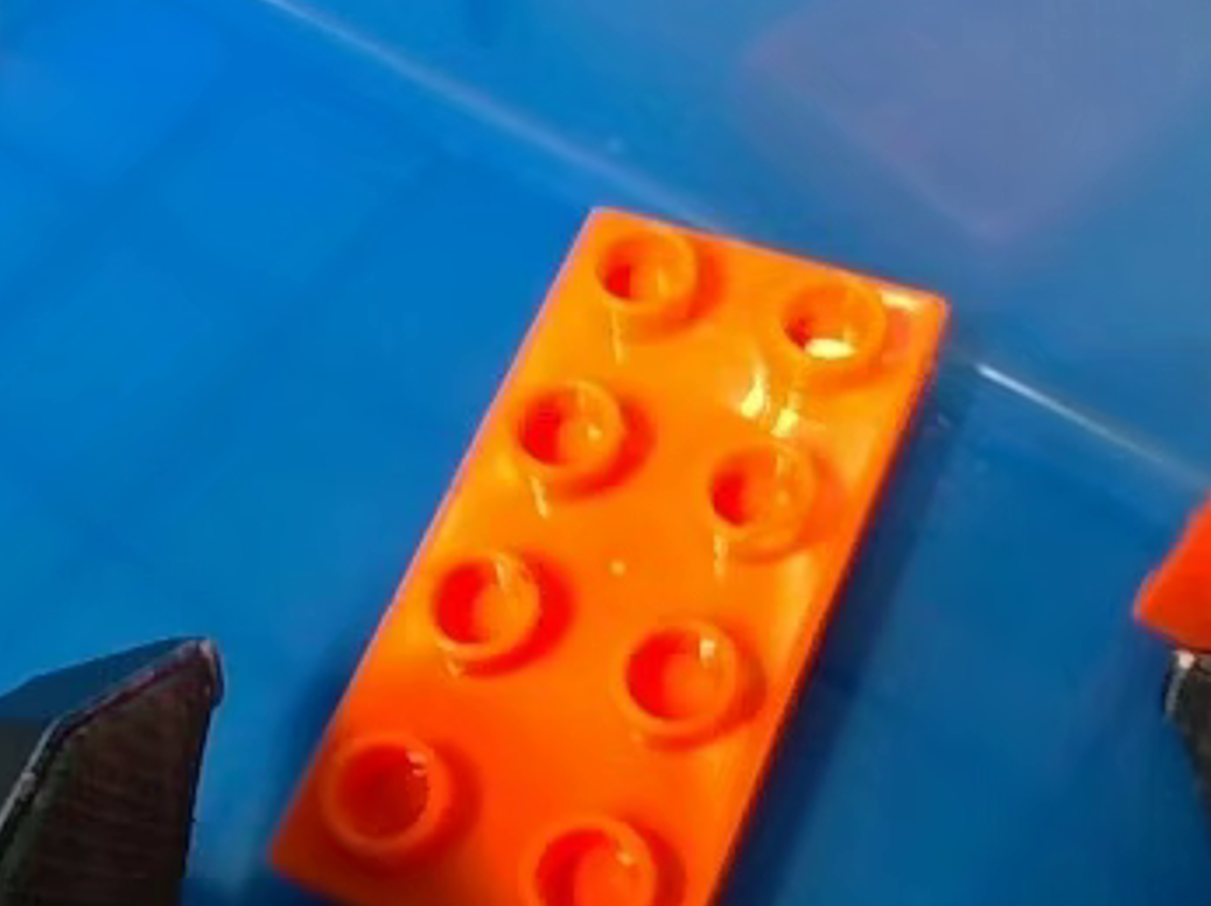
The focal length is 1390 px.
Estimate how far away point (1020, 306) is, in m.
0.110
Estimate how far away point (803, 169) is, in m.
0.114
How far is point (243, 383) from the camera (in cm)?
13.2
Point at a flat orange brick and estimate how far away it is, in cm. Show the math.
Pixel: (628, 620)
Edges: (434, 523), (803, 674)
Size in the image = sqrt((803 - 434)^2 + (674 - 523)^2) = 399 px
Actual size: about 3.0 cm
Depth = focal length * actual size / size in the image = 1390 * 3.0 / 399 = 10.5 cm
